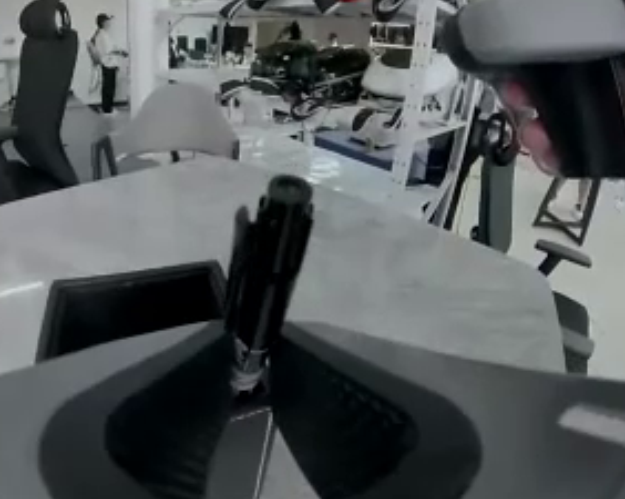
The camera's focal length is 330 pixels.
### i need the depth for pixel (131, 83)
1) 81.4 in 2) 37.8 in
1)

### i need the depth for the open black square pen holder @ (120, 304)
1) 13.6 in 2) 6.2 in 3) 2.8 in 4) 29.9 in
2)

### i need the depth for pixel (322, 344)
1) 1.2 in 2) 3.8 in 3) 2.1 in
2)

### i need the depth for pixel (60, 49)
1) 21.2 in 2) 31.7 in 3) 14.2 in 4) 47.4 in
2)

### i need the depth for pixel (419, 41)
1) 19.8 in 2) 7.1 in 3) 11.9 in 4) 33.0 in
4)

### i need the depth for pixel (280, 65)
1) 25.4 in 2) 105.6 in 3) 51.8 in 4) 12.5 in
3)

